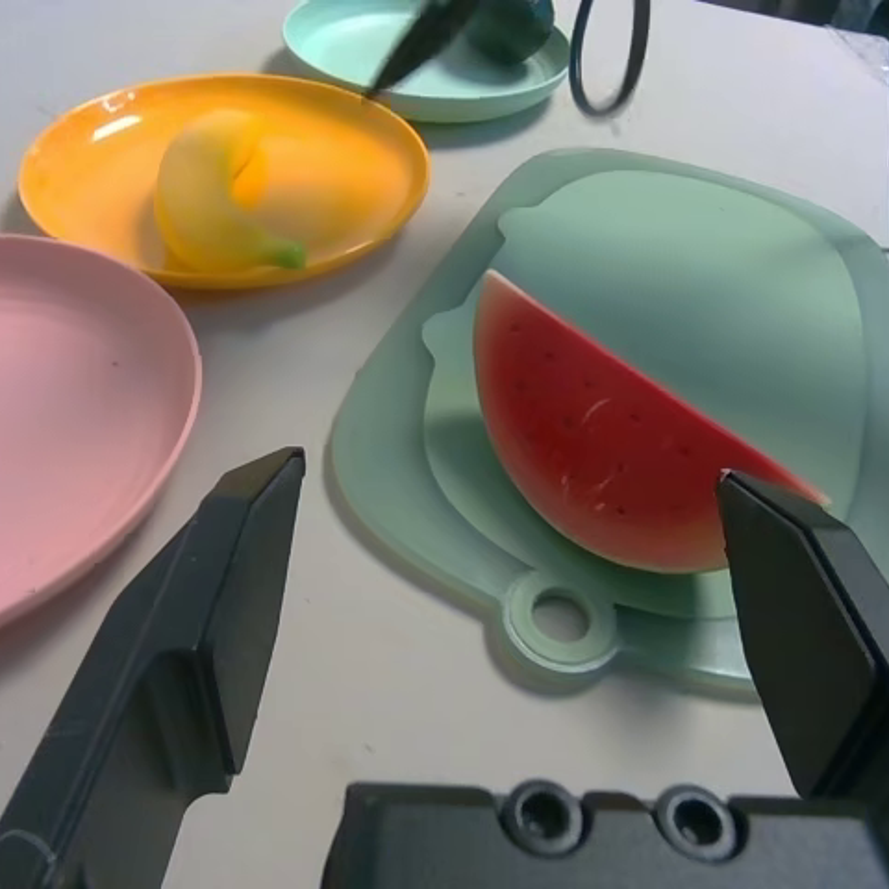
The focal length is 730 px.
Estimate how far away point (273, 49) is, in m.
0.511
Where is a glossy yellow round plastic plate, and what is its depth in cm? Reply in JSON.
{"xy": [345, 184], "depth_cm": 39.9}
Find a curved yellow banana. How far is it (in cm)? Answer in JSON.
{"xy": [204, 226], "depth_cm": 32.7}
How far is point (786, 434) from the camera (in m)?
0.305
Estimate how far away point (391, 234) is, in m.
0.357
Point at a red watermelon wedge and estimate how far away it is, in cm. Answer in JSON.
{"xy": [608, 454], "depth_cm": 23.0}
